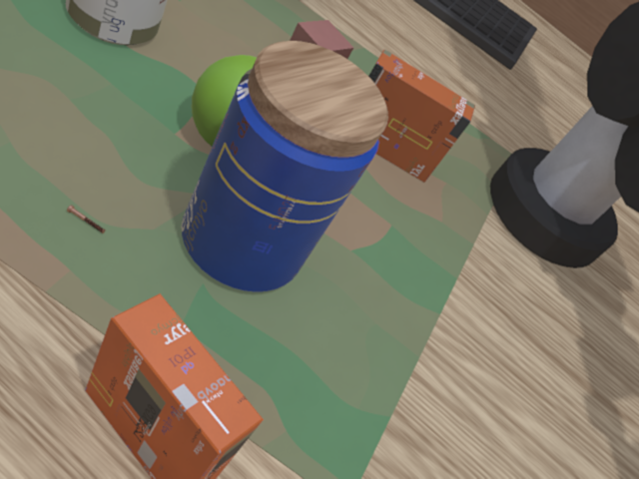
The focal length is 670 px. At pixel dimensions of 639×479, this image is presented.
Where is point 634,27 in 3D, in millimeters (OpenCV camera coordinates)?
(236, -159, 491)

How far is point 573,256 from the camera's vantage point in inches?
22.53

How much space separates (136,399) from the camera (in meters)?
0.32

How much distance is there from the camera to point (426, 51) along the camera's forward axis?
28.97 inches

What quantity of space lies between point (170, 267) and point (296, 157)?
0.13m

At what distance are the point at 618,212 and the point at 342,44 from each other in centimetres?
34.2

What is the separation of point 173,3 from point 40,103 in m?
0.19

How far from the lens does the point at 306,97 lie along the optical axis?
344mm

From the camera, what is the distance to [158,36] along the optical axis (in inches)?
21.89

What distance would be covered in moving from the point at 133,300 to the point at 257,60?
0.15 m

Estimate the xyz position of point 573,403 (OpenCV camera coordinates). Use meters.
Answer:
(0.188, 0.122, 0.488)

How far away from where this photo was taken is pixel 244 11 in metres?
0.63

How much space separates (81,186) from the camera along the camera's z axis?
431 millimetres

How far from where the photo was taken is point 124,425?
33.4 centimetres

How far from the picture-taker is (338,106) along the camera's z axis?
0.35 meters

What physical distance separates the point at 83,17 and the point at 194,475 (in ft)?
1.18

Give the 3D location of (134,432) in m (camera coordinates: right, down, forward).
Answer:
(-0.089, 0.093, 0.330)
